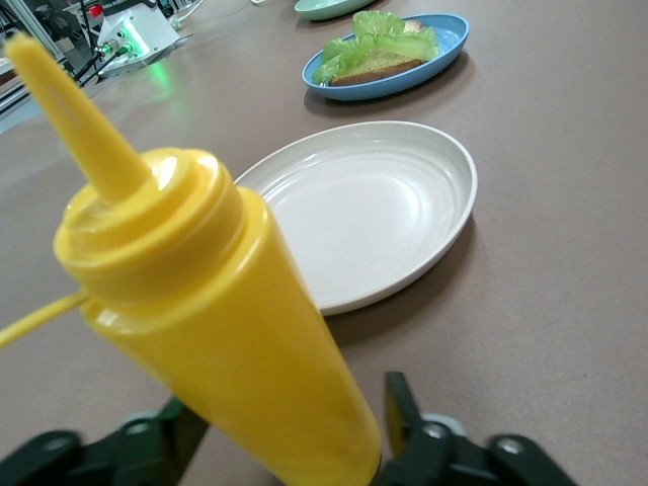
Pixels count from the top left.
How far is the lettuce from the fingertips along the camera's axes (x right, y down, z forward)? Express x, y, z in cm as the signed offset from the fingertips to it.
Answer:
(7.2, -30.7, 28.5)
Measured from the gripper fingertips, where does the yellow squeeze bottle sit? Use cm and the camera axes x right, y down, z forward, and give x, y, z.
Answer:
(-1.6, -5.9, -9.6)
